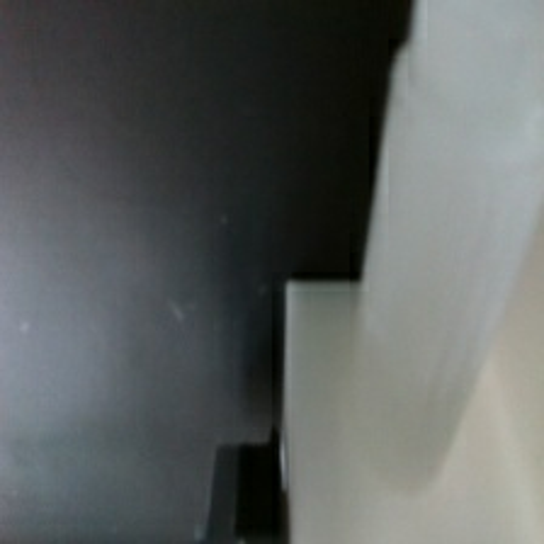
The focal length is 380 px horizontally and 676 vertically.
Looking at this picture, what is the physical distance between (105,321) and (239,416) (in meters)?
0.030

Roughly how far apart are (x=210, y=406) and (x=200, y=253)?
0.085 feet

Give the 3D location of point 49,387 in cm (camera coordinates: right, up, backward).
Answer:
(-4.6, -1.4, -7.8)

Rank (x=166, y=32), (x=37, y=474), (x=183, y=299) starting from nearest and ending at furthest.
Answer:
(x=166, y=32) → (x=183, y=299) → (x=37, y=474)

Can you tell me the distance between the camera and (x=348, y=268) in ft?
0.212

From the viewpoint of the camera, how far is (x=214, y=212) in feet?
0.198

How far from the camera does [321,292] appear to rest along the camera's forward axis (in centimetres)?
6.6

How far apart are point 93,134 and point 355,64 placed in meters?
0.037

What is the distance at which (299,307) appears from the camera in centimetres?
6.6

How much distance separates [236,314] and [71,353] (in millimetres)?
32

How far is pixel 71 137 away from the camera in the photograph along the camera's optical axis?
0.054 m

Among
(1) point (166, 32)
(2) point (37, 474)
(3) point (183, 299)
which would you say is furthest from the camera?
(2) point (37, 474)

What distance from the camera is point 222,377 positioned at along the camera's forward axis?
3.08 inches

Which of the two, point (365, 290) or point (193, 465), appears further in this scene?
point (193, 465)

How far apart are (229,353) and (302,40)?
0.039 m

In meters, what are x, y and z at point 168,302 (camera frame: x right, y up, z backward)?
(-0.019, -0.003, -0.068)

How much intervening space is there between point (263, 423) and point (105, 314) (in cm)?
3.5

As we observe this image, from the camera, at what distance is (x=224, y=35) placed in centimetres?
4.8

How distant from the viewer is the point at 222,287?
0.067 metres

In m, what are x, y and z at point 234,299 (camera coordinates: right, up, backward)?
(-0.007, -0.003, -0.069)

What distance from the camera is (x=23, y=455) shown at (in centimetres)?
8.8

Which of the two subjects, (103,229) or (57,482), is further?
(57,482)

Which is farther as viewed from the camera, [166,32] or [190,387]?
[190,387]
